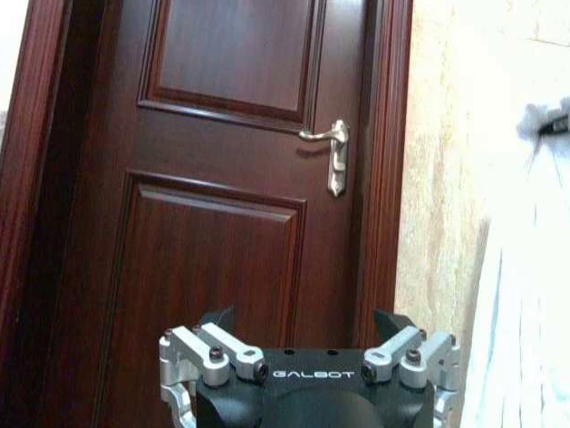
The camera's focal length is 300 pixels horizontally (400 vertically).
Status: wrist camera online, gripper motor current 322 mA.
What is the distance between the camera and the spot at (x=24, y=209)?
Answer: about 590 mm
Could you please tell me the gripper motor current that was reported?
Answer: The reported gripper motor current is 322 mA.
What is the distance between the camera and the spot at (x=227, y=15)?
Answer: about 761 mm
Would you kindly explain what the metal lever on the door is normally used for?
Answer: It is normally used for opening and closing the door.
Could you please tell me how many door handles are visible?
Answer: There is one door handle visible.
What's the distance to the spot seen at (x=535, y=297) from the camera position?
Answer: about 609 mm
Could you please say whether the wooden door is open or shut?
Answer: It appears shut.
